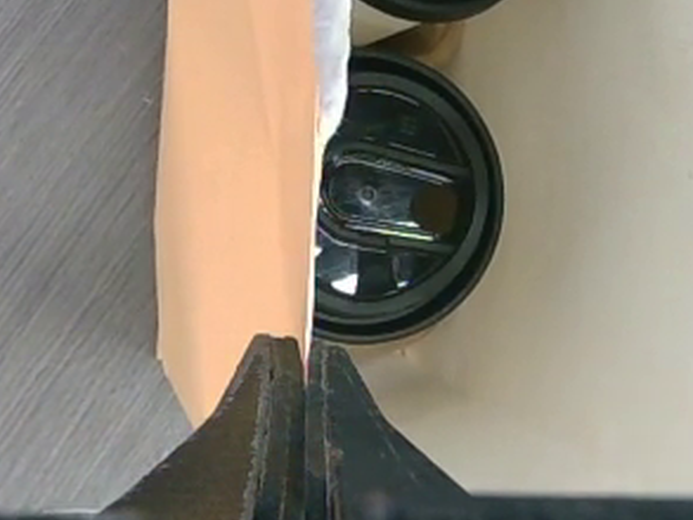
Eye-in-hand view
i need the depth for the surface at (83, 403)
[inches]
approx. 14.7 inches
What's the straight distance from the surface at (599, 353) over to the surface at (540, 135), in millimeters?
approx. 76 millimeters
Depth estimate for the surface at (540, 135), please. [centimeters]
approx. 29.7 centimeters
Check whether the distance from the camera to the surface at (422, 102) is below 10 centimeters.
no
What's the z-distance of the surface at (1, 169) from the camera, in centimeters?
approx. 36.2 centimeters
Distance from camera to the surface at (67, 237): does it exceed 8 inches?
yes
